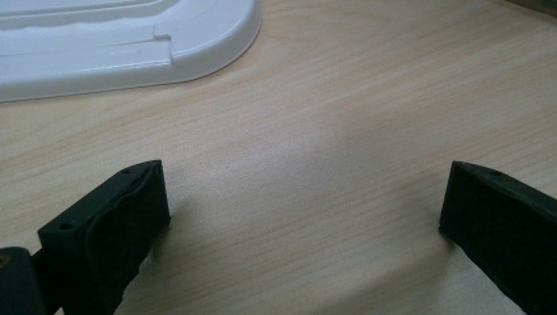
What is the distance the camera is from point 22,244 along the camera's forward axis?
0.100 m

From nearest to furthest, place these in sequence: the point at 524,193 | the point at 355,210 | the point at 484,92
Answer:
1. the point at 524,193
2. the point at 355,210
3. the point at 484,92

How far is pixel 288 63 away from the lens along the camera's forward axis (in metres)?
0.132

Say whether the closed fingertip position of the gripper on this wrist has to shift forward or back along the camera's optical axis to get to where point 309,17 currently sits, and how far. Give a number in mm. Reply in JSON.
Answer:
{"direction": "forward", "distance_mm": 31}

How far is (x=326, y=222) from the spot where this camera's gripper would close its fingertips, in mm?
21

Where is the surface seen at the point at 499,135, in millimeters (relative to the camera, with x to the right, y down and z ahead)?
(89, -9, 114)

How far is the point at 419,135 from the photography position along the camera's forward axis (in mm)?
115

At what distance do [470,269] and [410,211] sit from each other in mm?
25

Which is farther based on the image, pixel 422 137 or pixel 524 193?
pixel 422 137

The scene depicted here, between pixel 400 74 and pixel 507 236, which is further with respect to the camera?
pixel 400 74

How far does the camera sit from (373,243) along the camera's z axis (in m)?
0.097

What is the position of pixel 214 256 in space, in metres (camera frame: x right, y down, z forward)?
(-0.022, 0.033, 0.096)

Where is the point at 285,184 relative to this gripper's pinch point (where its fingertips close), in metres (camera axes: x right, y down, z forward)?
(-0.007, 0.003, -0.007)

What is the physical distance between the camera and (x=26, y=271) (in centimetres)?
5.1

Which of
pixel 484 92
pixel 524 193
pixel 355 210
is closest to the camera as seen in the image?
pixel 524 193

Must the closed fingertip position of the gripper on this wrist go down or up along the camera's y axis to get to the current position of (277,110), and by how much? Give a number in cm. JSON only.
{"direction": "up", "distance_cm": 2.7}

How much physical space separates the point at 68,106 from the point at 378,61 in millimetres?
140

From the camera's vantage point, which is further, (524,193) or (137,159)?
(137,159)

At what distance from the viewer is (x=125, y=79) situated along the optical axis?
123mm

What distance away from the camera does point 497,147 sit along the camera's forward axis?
11.2 cm

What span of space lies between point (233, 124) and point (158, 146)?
0.031 meters

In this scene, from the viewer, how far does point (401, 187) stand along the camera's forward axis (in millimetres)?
106

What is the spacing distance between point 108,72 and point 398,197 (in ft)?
0.420

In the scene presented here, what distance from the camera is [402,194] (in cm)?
10.4

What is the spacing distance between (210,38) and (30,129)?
85 mm

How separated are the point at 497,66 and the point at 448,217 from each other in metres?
0.091

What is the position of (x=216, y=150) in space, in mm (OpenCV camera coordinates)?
(-25, -3, 113)
